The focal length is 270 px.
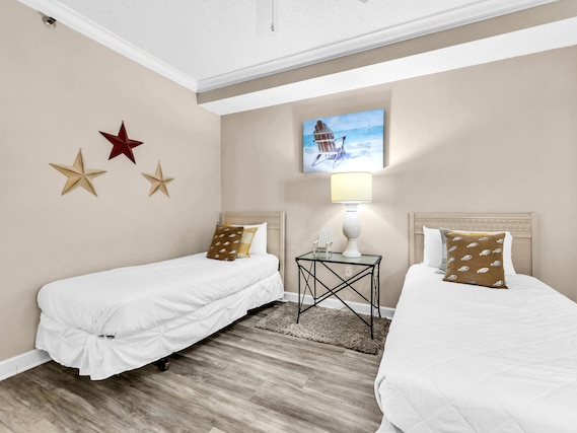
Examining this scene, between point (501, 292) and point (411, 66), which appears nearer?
point (501, 292)

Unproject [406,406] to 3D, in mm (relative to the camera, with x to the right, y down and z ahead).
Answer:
(403, 645, 895)

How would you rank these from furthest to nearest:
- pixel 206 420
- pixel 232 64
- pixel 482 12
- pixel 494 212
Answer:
1. pixel 232 64
2. pixel 494 212
3. pixel 482 12
4. pixel 206 420

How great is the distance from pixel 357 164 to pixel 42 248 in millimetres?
2856

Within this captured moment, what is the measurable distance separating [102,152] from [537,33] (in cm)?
372

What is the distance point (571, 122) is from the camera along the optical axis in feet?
6.98

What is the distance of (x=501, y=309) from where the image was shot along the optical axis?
1425mm

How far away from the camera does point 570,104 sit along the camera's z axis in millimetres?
2130

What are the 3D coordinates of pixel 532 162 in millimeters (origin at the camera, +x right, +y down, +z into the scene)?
(2135, -468, 2242)

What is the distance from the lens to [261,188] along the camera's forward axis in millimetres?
3522

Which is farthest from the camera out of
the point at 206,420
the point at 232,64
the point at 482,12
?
the point at 232,64

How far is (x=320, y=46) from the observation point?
8.25 feet

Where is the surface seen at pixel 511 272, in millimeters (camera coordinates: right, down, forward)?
(1837, 458, 2121)

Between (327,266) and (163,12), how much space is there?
2.78 metres

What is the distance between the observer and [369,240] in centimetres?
291

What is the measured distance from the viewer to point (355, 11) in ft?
6.81

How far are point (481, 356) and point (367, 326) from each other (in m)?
1.72

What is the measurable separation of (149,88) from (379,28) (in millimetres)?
2351

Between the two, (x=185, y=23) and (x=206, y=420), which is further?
(x=185, y=23)

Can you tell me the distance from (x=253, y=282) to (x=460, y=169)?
2.32 m

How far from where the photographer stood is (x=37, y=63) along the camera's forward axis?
6.90ft

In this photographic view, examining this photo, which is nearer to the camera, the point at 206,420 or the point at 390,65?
the point at 206,420

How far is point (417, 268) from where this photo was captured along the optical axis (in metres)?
2.38
